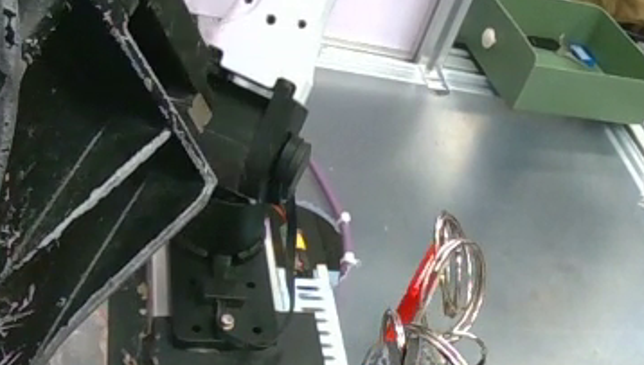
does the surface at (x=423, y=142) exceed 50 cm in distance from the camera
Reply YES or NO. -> YES
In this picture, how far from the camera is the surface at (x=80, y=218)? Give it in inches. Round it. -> 7 in
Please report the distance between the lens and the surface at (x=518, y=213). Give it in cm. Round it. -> 72 cm
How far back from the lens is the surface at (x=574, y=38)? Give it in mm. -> 998 mm
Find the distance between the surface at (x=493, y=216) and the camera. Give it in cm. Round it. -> 70 cm
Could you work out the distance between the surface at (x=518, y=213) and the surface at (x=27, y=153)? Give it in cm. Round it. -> 61 cm
